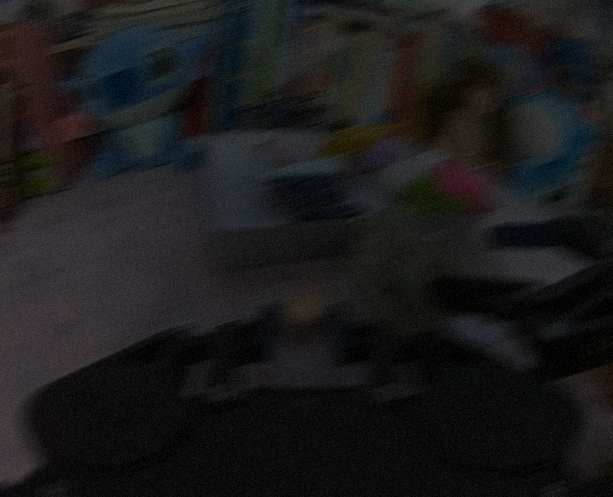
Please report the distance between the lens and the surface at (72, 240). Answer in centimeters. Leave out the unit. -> 19.5
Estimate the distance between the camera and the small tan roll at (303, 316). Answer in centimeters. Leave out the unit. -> 15.8
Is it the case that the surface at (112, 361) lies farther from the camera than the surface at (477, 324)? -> No
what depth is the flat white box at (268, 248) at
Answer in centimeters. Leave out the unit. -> 19.7
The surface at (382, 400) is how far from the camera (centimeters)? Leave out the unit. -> 5.6
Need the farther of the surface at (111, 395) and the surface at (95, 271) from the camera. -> surface at (95, 271)
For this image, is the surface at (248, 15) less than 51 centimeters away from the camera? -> Yes
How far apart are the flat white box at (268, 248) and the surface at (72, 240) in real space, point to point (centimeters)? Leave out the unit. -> 18.5
